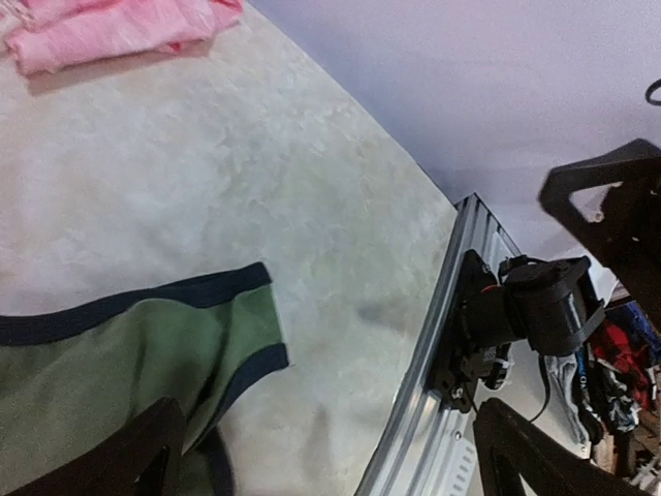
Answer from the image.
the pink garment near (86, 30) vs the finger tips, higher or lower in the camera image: Higher.
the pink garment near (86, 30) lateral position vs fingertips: 18.6 cm to the left.
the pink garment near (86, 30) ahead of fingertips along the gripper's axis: 17.8 cm.
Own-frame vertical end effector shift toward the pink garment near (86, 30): Up.
